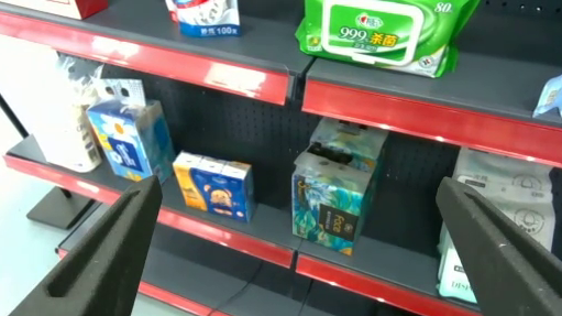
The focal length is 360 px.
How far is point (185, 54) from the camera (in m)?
0.50
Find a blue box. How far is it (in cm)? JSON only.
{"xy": [132, 131], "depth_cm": 73.2}
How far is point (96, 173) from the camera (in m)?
0.88
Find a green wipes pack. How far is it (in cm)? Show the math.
Position in the image: (393, 34)
Edge pixels: (297, 38), (453, 38)
Size in the image = 453 − 297 = 156 px
Actual size ≈ 19.1 cm
Distance from the camera = focal length × actual size / size in the image = 360 × 19.1 / 156 = 44.1 cm
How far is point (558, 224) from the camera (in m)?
0.77
